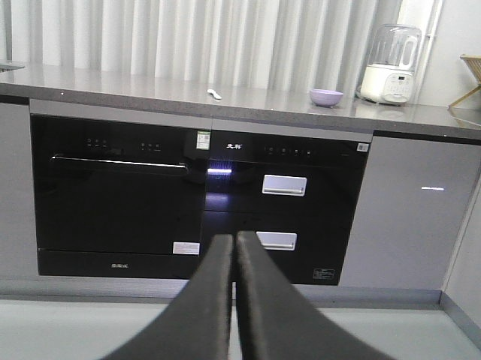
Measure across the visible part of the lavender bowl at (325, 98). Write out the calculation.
Real size ~ 11.3 cm
Endpoints: (310, 97), (340, 100)
Apparent size = sqrt((340 - 310)**2 + (100 - 97)**2) = 30 px
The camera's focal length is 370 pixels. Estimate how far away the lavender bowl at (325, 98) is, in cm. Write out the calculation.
Distance from the camera = focal length * real size / apparent size = 370 * 11.3 / 30 = 139.4 cm
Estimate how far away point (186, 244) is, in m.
1.405
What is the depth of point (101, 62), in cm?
176.4
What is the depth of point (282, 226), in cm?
143.0
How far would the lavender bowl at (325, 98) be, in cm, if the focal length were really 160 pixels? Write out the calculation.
Distance from the camera = focal length * real size / apparent size = 160 * 11.3 / 30 = 60.3 cm
